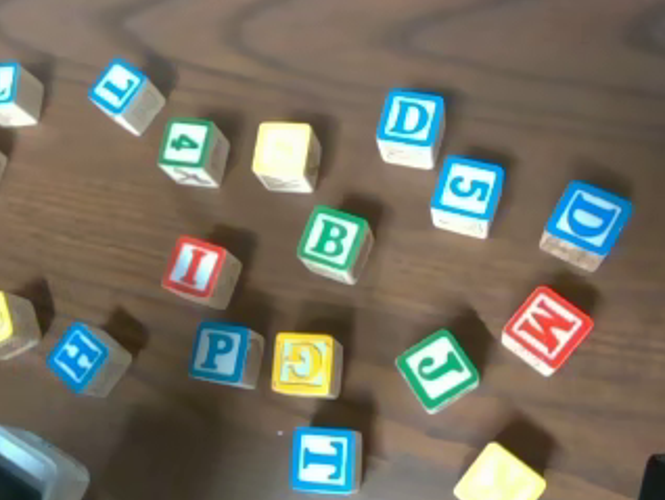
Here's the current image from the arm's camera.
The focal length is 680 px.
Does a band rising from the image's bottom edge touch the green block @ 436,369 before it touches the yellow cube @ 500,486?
No.
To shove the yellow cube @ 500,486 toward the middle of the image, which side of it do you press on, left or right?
Right.
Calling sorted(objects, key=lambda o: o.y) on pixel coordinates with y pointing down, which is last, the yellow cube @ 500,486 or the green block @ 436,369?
The yellow cube.
